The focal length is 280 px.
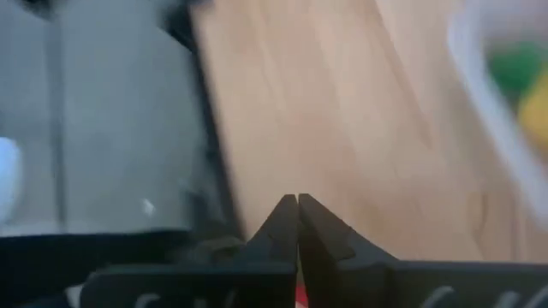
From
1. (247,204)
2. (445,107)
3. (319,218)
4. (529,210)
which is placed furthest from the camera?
(247,204)

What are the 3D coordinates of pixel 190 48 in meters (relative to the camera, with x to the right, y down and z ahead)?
(-0.081, -0.107, 0.277)

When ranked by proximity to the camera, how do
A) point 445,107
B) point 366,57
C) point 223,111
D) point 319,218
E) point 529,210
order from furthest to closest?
point 223,111 > point 366,57 > point 445,107 > point 529,210 > point 319,218

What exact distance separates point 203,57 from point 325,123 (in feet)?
0.468

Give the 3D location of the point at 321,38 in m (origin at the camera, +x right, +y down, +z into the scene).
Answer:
(0.039, -0.091, 0.216)

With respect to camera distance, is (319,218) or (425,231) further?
(425,231)

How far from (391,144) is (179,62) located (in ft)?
0.737

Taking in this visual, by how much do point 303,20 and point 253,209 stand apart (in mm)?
158

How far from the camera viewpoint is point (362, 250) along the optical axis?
6.3 centimetres

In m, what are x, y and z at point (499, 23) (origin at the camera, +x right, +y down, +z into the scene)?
(0.136, -0.079, 0.165)

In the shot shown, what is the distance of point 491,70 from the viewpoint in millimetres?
163

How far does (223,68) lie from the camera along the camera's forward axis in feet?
0.839

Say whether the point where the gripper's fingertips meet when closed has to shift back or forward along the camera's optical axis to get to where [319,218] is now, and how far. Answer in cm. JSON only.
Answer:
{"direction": "back", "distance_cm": 2.7}

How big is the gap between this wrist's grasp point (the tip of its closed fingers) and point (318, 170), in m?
0.096

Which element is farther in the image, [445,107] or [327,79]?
[327,79]

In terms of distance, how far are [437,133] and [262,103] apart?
0.424 feet

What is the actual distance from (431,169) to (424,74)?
0.063 metres

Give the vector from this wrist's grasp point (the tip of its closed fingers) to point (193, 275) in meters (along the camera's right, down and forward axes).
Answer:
(-0.020, -0.004, -0.075)

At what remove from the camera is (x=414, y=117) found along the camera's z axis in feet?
0.586

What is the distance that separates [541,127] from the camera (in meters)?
0.130

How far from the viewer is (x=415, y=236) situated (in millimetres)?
169

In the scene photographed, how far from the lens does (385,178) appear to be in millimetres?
181

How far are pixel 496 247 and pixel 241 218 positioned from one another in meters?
0.165

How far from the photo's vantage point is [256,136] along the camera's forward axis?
0.753ft

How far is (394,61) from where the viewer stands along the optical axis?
189 mm

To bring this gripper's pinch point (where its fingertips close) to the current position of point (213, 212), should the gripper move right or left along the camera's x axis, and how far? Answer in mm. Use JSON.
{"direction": "left", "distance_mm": 57}

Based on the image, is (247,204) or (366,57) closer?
(366,57)
